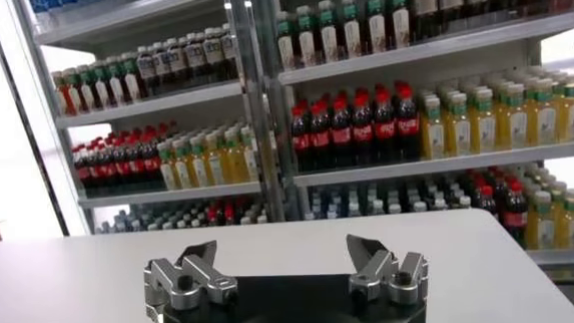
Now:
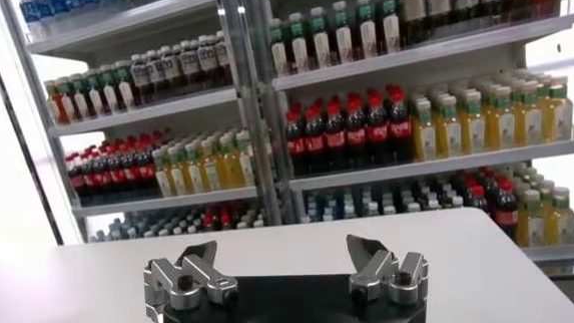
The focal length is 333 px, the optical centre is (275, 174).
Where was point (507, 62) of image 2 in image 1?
[521, 59]
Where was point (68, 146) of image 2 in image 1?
[75, 138]
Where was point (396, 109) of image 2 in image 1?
[404, 106]
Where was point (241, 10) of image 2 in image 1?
[248, 3]
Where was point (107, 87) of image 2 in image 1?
[113, 79]
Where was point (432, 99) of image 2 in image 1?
[441, 96]
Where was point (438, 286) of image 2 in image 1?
[438, 286]
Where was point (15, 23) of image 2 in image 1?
[25, 14]
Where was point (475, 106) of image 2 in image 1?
[486, 104]
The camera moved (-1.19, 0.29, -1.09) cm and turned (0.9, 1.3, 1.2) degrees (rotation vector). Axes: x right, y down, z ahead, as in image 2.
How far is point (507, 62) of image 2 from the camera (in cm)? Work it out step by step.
In image 1: (521, 59)
Lens distortion: small
Without the rotation = (521, 59) rotated by (-0.9, -1.3, -1.2) degrees = (506, 62)
Parallax in x = 506 - 507 = -1 px, too small to triangulate
Estimated depth ≈ 126.7 cm
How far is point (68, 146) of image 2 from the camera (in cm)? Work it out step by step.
In image 1: (75, 138)
Lens distortion: small
Without the rotation = (75, 138) rotated by (-0.9, -1.3, -1.2) degrees = (64, 147)
Parallax in x = 64 - 68 = -4 px, too small to triangulate
Estimated depth ≈ 217.3 cm
